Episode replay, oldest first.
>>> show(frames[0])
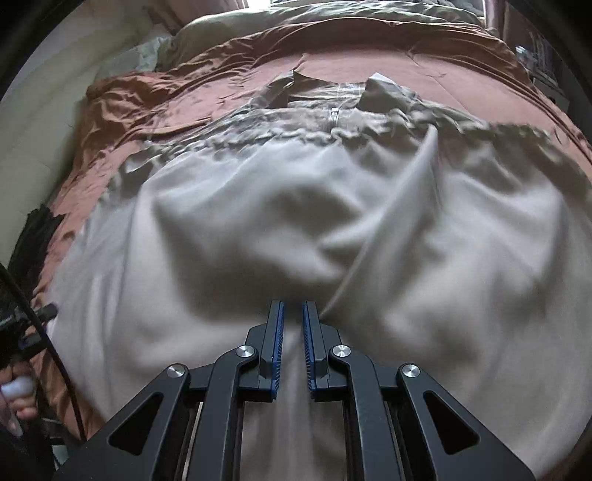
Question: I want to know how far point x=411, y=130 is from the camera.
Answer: Approximately 0.146m.

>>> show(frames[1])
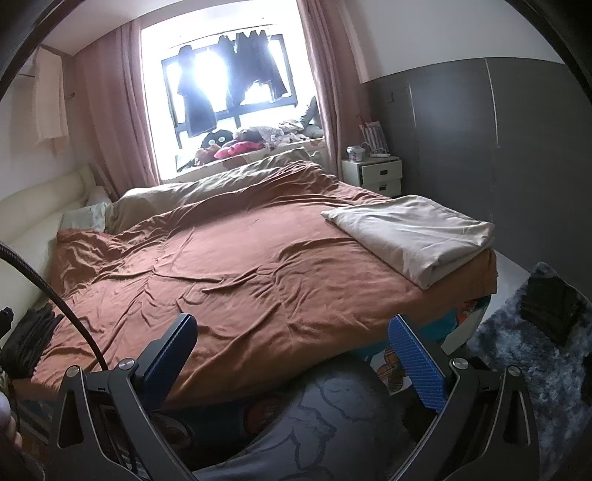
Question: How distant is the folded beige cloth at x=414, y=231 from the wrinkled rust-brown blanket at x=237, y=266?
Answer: Approximately 0.365m.

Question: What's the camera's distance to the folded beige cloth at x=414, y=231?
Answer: Approximately 0.406m.

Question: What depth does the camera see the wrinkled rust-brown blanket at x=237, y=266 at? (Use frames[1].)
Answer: Approximately 0.468m.

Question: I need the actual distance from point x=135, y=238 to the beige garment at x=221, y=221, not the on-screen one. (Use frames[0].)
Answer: Approximately 0.077m.

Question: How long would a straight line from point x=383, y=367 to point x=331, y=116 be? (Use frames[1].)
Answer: Approximately 1.377m.

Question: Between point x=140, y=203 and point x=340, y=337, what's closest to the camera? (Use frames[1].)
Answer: Point x=340, y=337.

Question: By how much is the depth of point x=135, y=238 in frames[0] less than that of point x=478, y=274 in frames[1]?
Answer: 0.204m.

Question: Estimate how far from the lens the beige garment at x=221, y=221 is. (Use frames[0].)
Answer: Approximately 0.137m.

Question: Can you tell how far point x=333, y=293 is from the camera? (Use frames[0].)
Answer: Approximately 0.112m.

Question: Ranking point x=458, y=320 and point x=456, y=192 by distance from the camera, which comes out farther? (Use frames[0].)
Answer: Point x=456, y=192.

